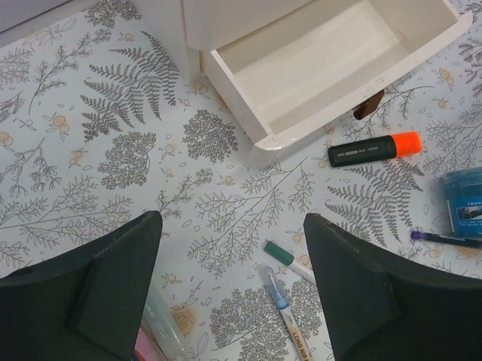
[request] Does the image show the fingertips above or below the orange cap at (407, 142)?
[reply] The fingertips appear below the orange cap at (407, 142) in the image.
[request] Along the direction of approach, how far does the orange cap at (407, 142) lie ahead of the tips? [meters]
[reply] 0.167 m or so.
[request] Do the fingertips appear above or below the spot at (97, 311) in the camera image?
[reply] In the camera image, the fingertips are above the spot at (97, 311).
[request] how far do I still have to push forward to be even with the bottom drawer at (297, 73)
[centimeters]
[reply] Close to 23.5 cm.
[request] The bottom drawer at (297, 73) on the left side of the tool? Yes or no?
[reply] no
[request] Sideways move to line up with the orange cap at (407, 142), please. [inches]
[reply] Approximately 7.7 in right.
